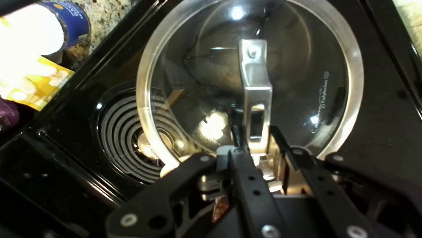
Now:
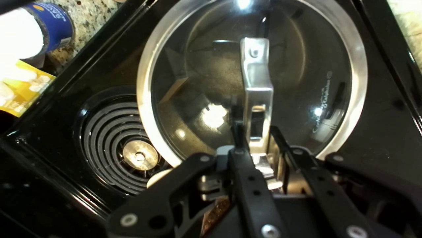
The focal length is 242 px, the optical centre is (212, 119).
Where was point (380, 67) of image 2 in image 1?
[383, 58]
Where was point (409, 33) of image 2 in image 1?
[412, 24]
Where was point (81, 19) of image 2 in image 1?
[97, 17]
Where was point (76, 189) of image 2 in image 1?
[93, 178]
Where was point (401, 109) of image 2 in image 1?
[404, 98]
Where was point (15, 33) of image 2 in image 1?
[38, 31]
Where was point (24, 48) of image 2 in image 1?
[46, 44]
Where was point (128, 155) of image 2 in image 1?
[142, 145]
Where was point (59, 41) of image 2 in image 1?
[77, 37]
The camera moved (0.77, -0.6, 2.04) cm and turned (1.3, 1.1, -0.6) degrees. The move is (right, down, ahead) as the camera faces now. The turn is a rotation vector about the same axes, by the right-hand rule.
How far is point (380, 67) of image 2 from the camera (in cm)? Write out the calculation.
In image 1: (383, 58)
Lens distortion: small
With the camera's turn undone = (383, 58) rotated by (-1.3, -1.1, 0.6) degrees = (376, 66)
Disparity in x = 376 − 380 = -4 px, too small to triangulate
Estimated depth ≈ 30.1 cm
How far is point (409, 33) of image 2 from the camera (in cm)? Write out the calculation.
In image 1: (412, 24)
Lens distortion: small
With the camera's turn undone = (412, 24) rotated by (-1.3, -1.1, 0.6) degrees = (404, 34)
Disparity in x = 404 − 409 = -5 px, too small to triangulate
Estimated depth ≈ 34.3 cm
